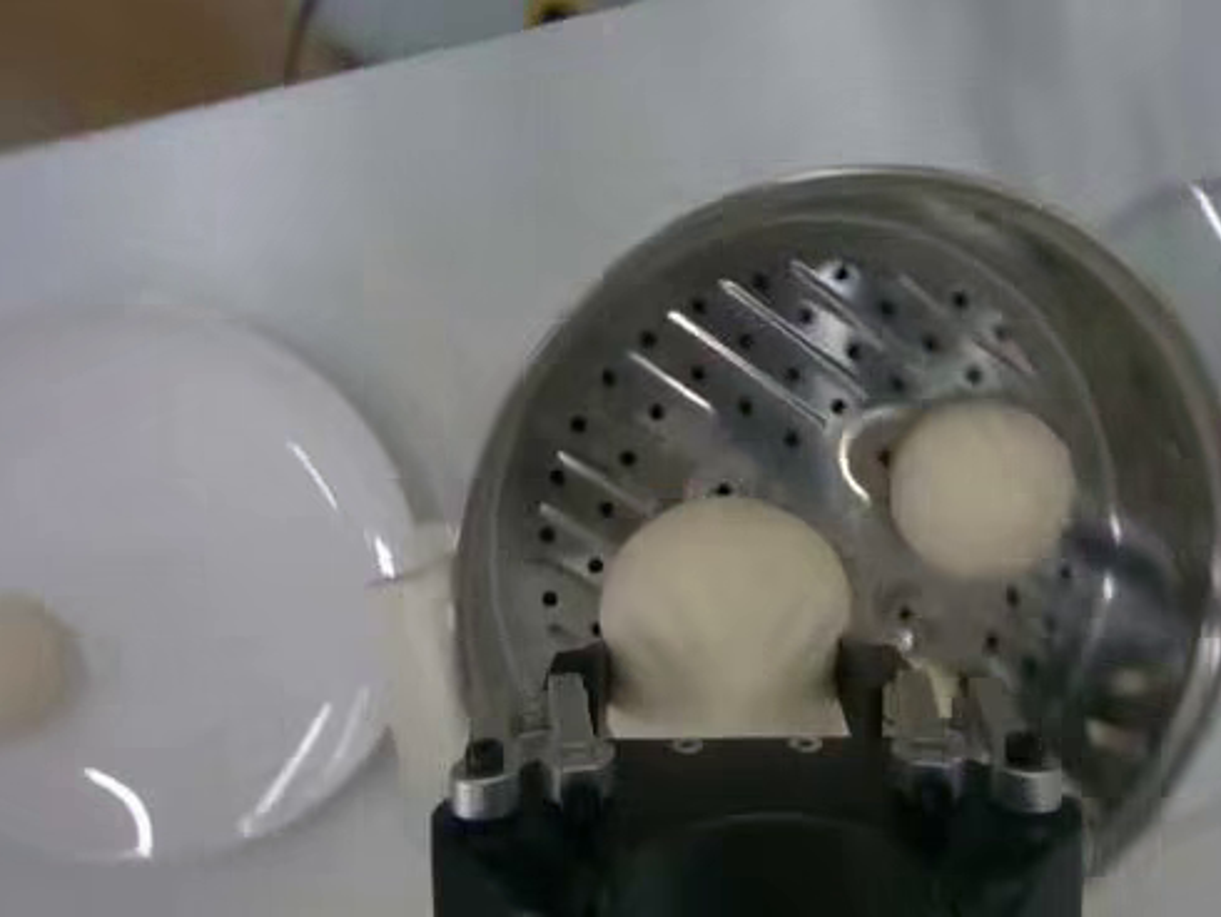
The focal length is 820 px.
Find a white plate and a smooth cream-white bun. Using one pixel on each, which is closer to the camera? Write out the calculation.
White plate: pixel (138, 472), depth ≈ 45.0 cm
Smooth cream-white bun: pixel (985, 477), depth ≈ 33.1 cm
Compare the depths: 33.1 < 45.0
Closer: smooth cream-white bun
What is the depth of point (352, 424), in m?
0.444
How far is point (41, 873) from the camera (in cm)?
47.8
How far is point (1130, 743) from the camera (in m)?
0.340
